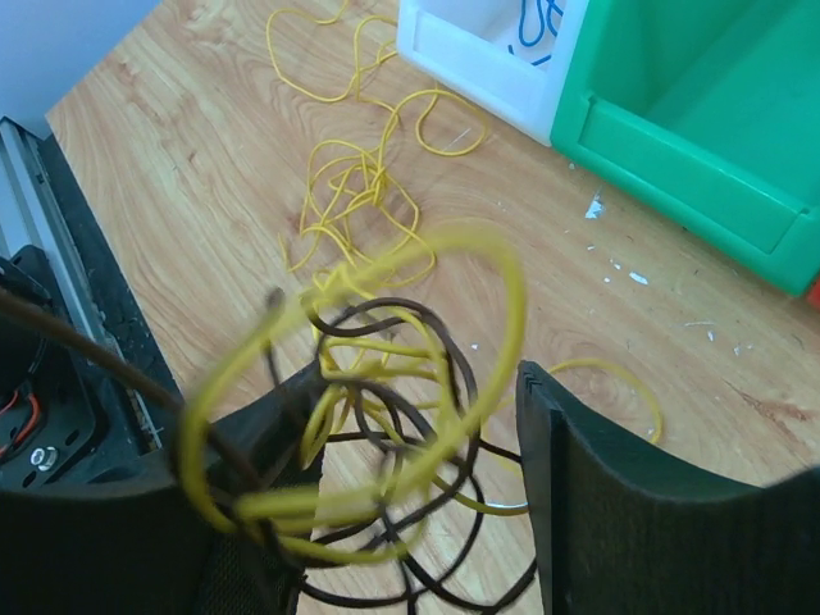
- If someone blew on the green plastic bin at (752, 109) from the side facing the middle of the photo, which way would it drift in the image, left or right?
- right
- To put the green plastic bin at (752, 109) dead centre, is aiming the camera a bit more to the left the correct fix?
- no
